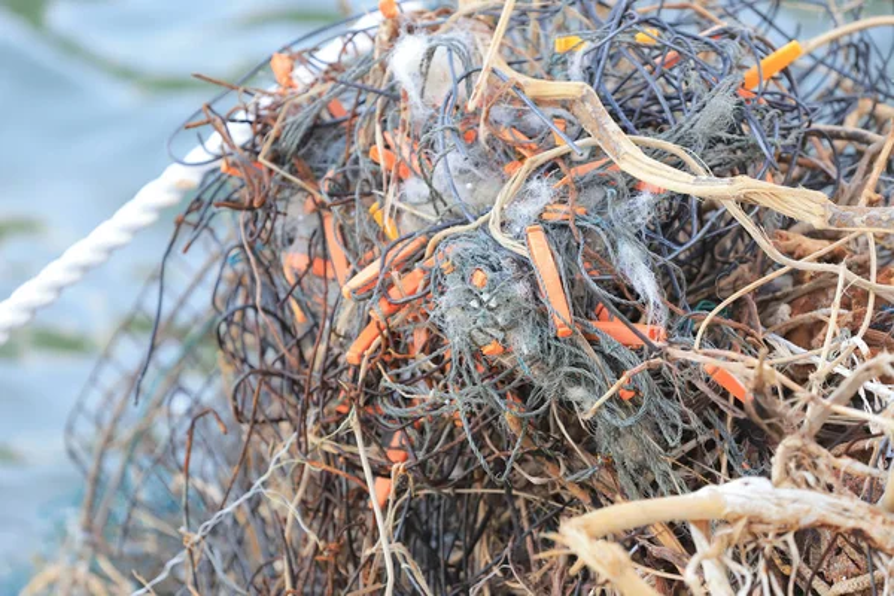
How far do you reckon the orange plastic clip @ 549,279 is from point 525,264?
A) 0.8 inches B) 1.2 inches C) 1.8 inches D) 2.8 inches
=> A
How far do you reckon point 304,303 is from point 474,356?
A) 2.9 inches B) 4.8 inches C) 1.8 inches
=> B
Is the gap between the camera and point 593,324 smaller than 8.4 inches?
A) Yes B) No
=> B
If I'm looking through this camera, how far away is the orange plastic clip @ 549,279?
A) 13.8 inches B) 38.0 inches C) 27.1 inches D) 19.3 inches
=> D
What's the camera depth reading for point 304,303?
A) 14.1 inches B) 23.9 inches
=> B
